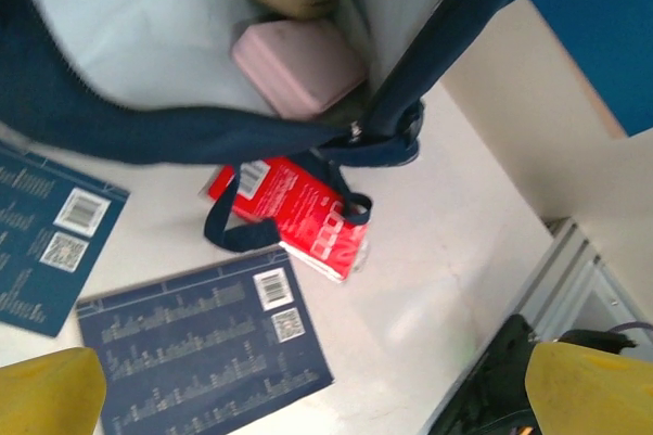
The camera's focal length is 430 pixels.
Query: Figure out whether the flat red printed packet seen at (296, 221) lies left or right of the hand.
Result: Left, I think.
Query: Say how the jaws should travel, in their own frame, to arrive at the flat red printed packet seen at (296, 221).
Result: It's 0.015 m to the left, 0.129 m down and 0.301 m forward in the gripper's frame.
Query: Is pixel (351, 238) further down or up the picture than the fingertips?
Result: Pixel (351, 238) is further up in the picture.
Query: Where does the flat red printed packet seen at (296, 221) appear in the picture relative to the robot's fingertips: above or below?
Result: In the picture, the flat red printed packet seen at (296, 221) is above the robot's fingertips.
